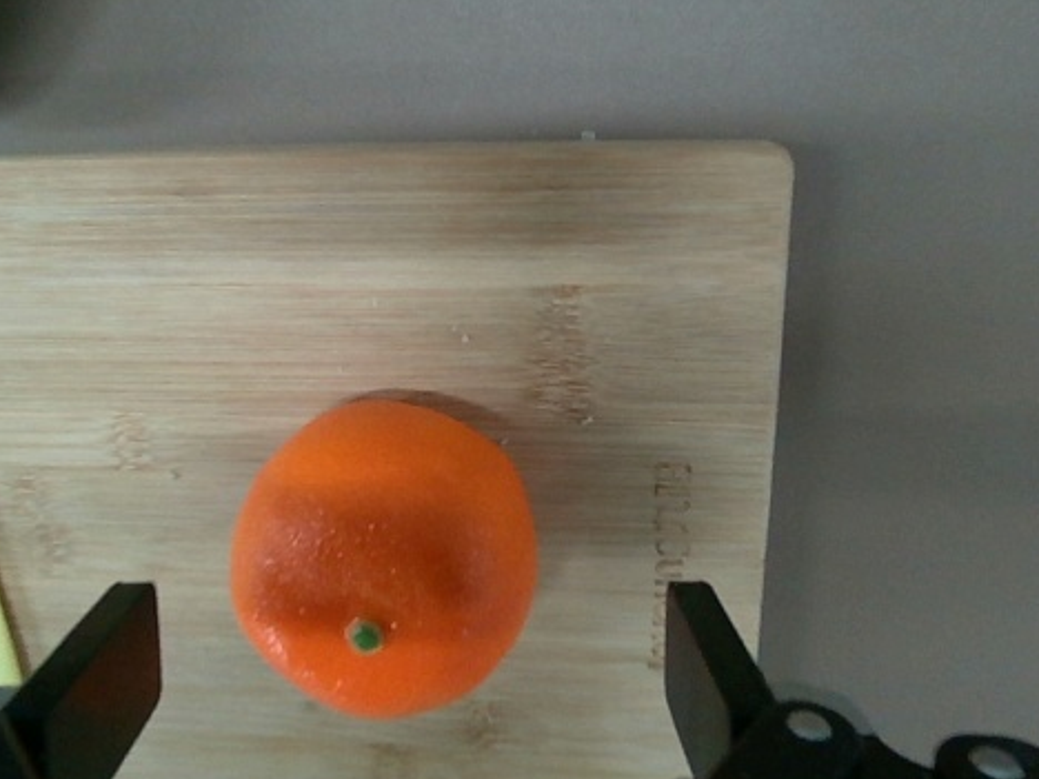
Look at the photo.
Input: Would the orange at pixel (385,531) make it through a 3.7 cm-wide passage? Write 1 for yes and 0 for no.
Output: 0
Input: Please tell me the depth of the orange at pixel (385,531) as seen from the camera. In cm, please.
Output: 18.8 cm
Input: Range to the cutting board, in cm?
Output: 23.3 cm
